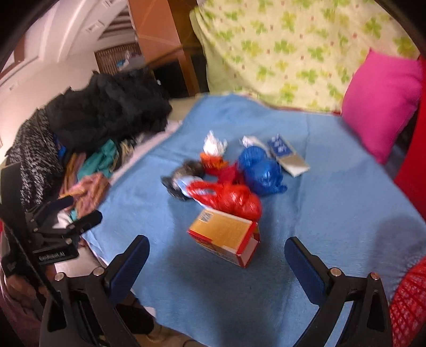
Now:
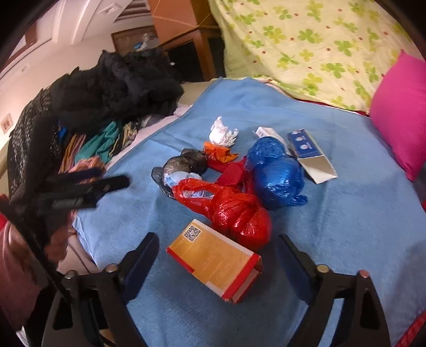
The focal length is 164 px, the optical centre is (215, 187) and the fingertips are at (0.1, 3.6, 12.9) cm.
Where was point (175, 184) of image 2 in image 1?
[186, 185]
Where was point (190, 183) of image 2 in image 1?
[197, 183]
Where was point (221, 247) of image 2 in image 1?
[229, 222]
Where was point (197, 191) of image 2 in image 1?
[202, 189]
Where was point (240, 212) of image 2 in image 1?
[239, 197]
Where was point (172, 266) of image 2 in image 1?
[189, 248]
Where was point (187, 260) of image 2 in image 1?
[205, 234]
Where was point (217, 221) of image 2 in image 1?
[223, 206]
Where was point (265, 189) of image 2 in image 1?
[254, 182]
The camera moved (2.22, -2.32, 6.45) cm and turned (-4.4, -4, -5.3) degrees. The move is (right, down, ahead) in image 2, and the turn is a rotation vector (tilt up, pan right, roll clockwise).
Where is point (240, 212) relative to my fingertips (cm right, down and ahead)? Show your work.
Match in image 1: (239, 197)
Lens distortion: small
Corrected for the turn = (239, 197) rotated by (4.4, 4, 5.3) degrees = (250, 187)
Shift in y = 187 − 212 = -25 px
Pixels from centre = 187 − 187 = 0 px
Depth = (focal length × move down − pixels from centre × move ahead) / shift = (164 × (-2.32) − 0 × 6.45) / (-25) = (-380.48 − 0) / (-25) = -380.48 / (-25) = 15.2 cm
Right of the camera = (x − centre x) × depth / focal length = (240 − 215) × 15.2 / 164 = 2.3 cm
Down from the camera = (y − centre y) × depth / focal length = (212 − 187) × 15.2 / 164 = 2.3 cm
From the fingertips = (right, down, depth) − fingertips = (2.3, 2.3, 15.2) − (0.1, 3.6, 12.9) = (2.2, -1.3, 2.3) cm
Between the fingers? no
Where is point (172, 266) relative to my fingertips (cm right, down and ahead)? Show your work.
Match in image 1: (189, 248)
Lens distortion: too large to triangulate
Depth by eye ≈ 17.2 cm
Right of the camera ≈ -5.1 cm
Down from the camera ≈ 9.2 cm
From the fingertips = (right, down, depth) − fingertips = (-5.1, 9.2, 17.2) − (0.1, 3.6, 12.9) = (-5.2, 5.6, 4.3) cm
Between the fingers? no
